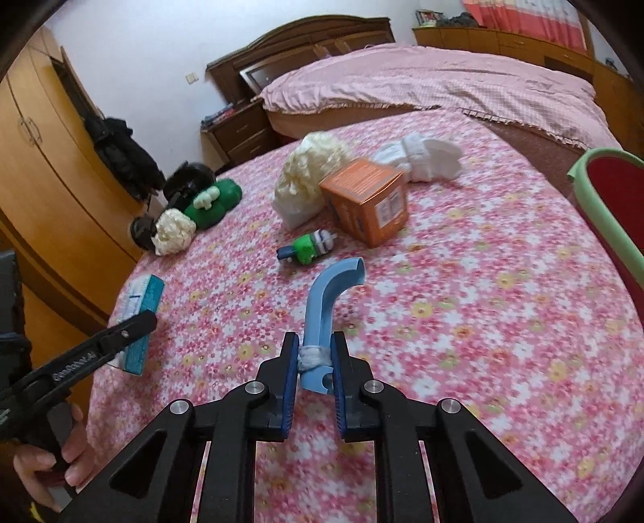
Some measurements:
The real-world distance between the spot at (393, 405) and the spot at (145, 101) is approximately 2.168 meters.
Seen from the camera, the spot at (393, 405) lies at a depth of 0.068 meters.
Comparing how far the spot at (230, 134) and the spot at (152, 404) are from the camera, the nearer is the spot at (152, 404).
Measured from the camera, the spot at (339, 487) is 0.091 meters away.
